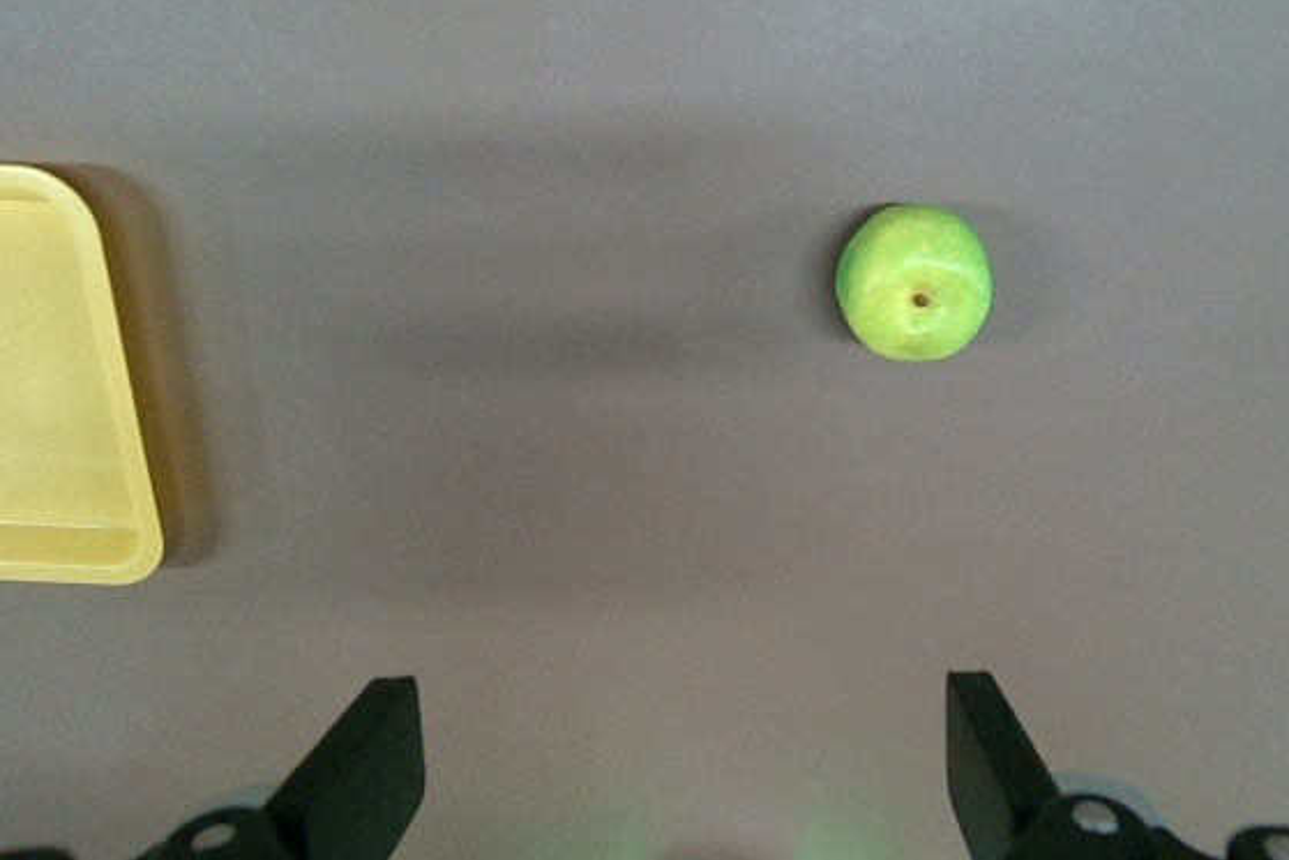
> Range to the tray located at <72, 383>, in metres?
0.545 m.
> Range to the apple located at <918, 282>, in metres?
0.443 m.
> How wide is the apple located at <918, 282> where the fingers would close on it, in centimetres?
7.9 cm.
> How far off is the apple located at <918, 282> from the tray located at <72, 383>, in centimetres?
51.4 cm.
